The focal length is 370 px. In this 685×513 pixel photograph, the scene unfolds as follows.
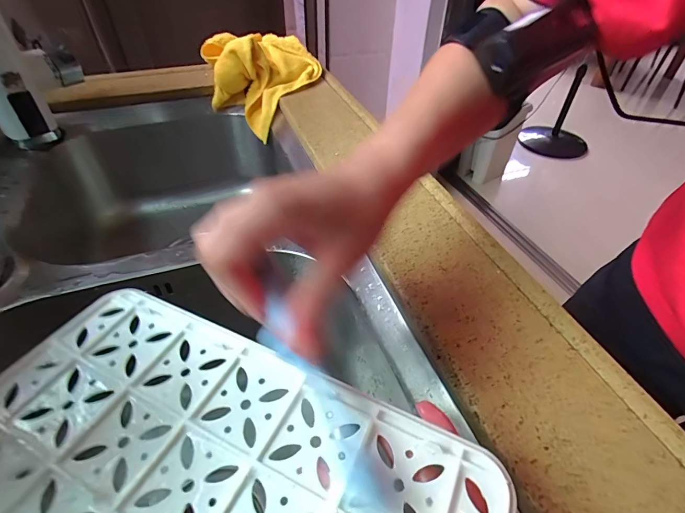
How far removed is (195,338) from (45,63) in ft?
1.480

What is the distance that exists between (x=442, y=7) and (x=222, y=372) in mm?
1252

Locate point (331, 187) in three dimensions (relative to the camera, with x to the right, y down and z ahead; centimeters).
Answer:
(-0.6, -3.6, 19.5)

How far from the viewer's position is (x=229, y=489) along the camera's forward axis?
154 mm

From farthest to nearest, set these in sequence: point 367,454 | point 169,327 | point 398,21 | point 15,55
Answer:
point 398,21 > point 15,55 > point 169,327 > point 367,454

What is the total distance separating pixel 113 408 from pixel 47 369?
0.048 meters

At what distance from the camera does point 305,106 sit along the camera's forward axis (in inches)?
20.26

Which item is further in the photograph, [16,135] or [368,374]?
[16,135]

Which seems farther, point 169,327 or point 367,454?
point 169,327

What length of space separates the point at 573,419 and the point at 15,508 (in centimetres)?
26.9

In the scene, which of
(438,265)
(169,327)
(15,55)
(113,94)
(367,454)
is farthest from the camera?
(113,94)

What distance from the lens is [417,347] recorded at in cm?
26.4

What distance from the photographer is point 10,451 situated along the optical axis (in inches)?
6.58

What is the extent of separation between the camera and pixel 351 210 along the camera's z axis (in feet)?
0.622

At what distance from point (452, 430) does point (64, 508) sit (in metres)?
0.165

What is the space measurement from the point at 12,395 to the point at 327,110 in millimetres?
443

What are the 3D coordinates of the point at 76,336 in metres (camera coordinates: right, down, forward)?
(-0.151, 0.046, 0.211)

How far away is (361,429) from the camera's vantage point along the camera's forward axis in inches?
6.67

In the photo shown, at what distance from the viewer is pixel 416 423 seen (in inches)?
6.70

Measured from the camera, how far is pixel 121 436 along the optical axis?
6.78 inches

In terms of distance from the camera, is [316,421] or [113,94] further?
[113,94]

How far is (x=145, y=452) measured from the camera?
16.6 centimetres

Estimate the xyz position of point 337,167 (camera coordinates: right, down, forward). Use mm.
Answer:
(-3, -50, 209)
